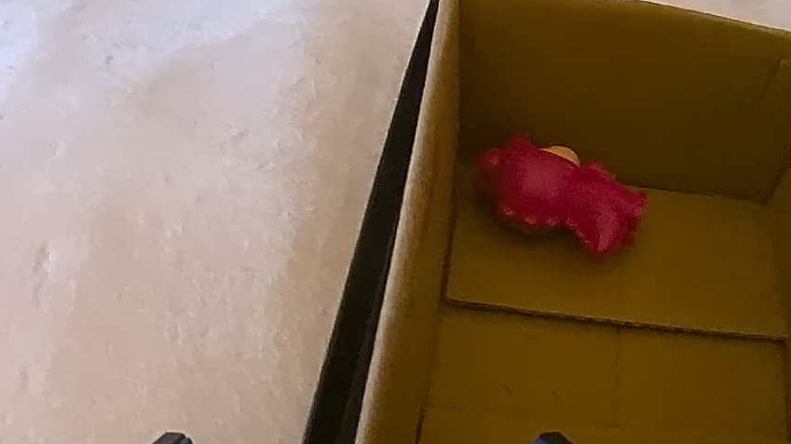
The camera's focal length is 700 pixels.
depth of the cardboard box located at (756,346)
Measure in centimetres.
I'd estimate 25 centimetres.
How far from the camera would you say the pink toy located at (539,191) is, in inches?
10 inches from the camera.
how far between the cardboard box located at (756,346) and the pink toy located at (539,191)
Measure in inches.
Around 4 inches, point to point.
